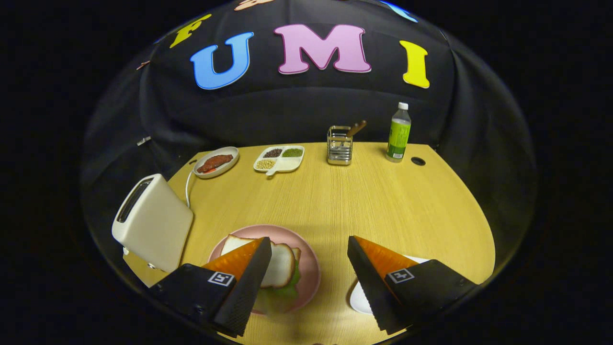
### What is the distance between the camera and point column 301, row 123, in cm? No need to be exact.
59cm

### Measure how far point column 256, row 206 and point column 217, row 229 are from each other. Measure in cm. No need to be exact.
12cm

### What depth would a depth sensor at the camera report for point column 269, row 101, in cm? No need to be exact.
53cm

